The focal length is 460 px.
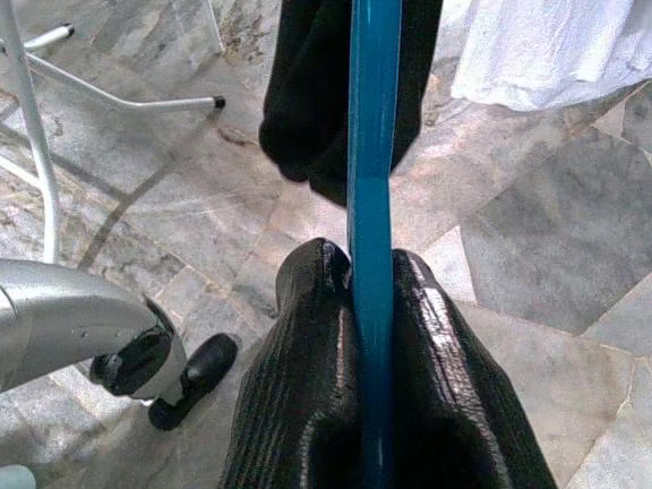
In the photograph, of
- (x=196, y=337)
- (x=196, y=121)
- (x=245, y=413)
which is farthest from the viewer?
(x=196, y=121)

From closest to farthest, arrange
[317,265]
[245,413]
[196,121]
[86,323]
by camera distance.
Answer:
[245,413], [317,265], [86,323], [196,121]

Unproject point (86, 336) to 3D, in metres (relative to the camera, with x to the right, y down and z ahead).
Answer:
(-0.194, 0.075, 0.371)

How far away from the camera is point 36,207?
94.0cm

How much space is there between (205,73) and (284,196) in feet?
1.291

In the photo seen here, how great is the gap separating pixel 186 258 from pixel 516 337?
633mm

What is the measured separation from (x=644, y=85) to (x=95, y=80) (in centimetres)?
126.9

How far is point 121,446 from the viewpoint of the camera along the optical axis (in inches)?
29.57

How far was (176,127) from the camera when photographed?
1.023 metres

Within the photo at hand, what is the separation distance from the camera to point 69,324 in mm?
352

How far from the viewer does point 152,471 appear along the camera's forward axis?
0.734m

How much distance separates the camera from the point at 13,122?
3.363 ft

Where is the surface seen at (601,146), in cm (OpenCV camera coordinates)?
(58.8, -20.9, 98.2)

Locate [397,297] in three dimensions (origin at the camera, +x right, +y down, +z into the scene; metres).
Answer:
(0.012, 0.009, 0.074)

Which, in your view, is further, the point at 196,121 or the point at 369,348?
the point at 196,121

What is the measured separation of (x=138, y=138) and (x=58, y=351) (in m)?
0.769

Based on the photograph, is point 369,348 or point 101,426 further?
point 101,426

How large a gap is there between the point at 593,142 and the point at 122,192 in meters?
1.005

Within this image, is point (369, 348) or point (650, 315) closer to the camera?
point (369, 348)

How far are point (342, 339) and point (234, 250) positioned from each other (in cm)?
85.2

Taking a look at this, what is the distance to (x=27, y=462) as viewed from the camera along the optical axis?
0.744m

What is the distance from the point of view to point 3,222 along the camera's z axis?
3.047 ft

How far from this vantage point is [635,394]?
2.556 feet
